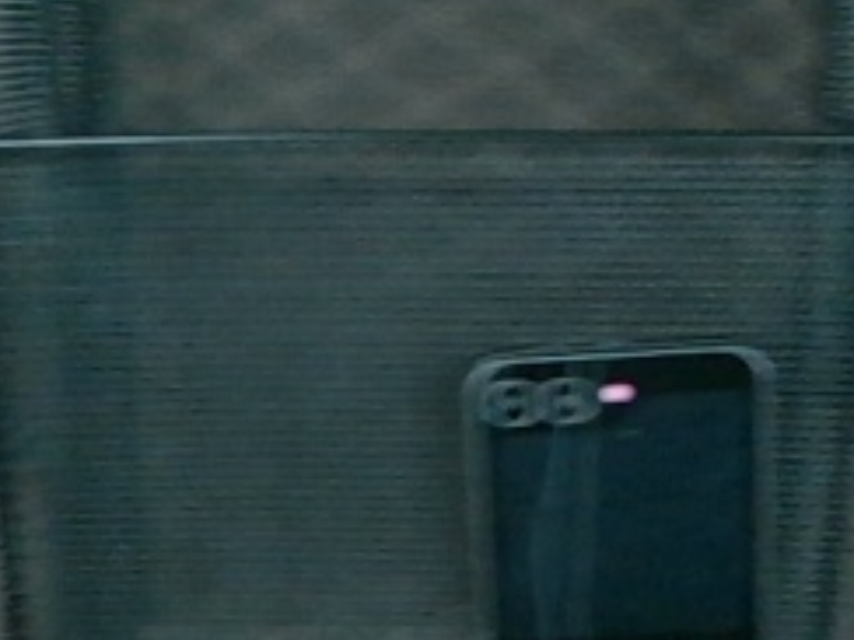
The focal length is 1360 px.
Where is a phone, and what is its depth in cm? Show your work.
Pixel: (617, 456)
Edge pixels: (479, 510), (758, 497)
Apparent size = sqrt((758 - 479)^2 + (510 - 497)^2) = 279 px
Real size: about 6.8 cm
Distance = focal length * real size / apparent size = 1360 * 6.8 / 279 = 33.1 cm
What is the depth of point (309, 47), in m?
0.446
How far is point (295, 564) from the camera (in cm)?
48.9
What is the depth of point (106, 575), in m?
0.484
